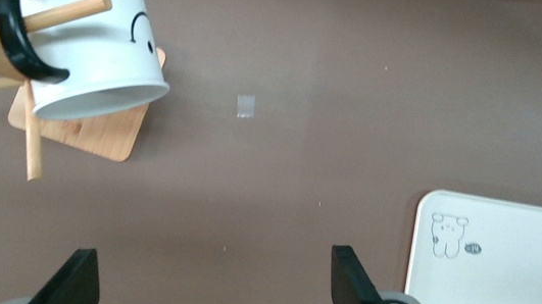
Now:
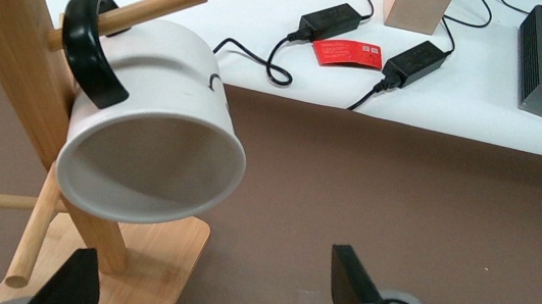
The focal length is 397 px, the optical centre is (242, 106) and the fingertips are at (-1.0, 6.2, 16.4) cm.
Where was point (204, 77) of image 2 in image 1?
[126, 31]
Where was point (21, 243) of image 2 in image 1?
[28, 154]
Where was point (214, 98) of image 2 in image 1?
[136, 47]
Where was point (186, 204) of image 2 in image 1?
[134, 97]
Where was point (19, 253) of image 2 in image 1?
[30, 162]
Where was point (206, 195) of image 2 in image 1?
[148, 96]
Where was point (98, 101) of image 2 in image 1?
[46, 81]
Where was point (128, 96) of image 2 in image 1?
[69, 74]
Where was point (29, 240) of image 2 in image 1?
[32, 152]
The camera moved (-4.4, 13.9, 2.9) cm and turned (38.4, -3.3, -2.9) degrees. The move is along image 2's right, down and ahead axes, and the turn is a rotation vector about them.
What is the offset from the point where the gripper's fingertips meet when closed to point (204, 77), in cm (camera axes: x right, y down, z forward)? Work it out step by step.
Same point in image 1: (126, 31)
Lens distortion: small
Corrected for the turn = (126, 31) rotated by (-38.4, 3.3, 2.9) degrees = (138, 307)
Disparity in y = 307 - 77 = 230 px
Pixels from centre = 307 - 106 = 201 px
Depth = (focal length · move down - pixels from centre · move ahead) / disparity = (397 · 13.9 - 201 · 2.9) / 230 = (5518.3 - 582.9) / 230 = 4935.4 / 230 = 21.5 cm
Right of the camera = (x - centre x) · depth / focal length = (204 - 242) · 21.5 / 397 = -2.1 cm
Down from the camera = (y - centre y) · depth / focal length = (77 - 106) · 21.5 / 397 = -1.6 cm
From the fingertips = (right, down, depth) - fingertips = (-2.1, -1.6, 21.5) - (-1.0, 6.2, 16.4) = (-1.1, -7.8, 5.1) cm
Between the fingers? no
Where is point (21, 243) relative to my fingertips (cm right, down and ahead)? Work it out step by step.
Same point in image 1: (28, 154)
Lens distortion: small
Corrected for the turn = (28, 154) rotated by (-38.4, 3.3, 2.9) degrees = (-29, 480)
Disparity in y = 480 - 243 = 237 px
Pixels from centre = 480 - 106 = 374 px
Depth = (focal length · move down - pixels from centre · move ahead) / disparity = (397 · 13.9 - 374 · 2.9) / 237 = (5518.3 - 1084.6) / 237 = 4433.7 / 237 = 18.7 cm
Right of the camera = (x - centre x) · depth / focal length = (21 - 242) · 18.7 / 397 = -10.4 cm
Down from the camera = (y - centre y) · depth / focal length = (243 - 106) · 18.7 / 397 = 6.5 cm
From the fingertips = (right, down, depth) - fingertips = (-10.4, 6.5, 18.7) - (-1.0, 6.2, 16.4) = (-9.4, 0.3, 2.3) cm
Between the fingers? no
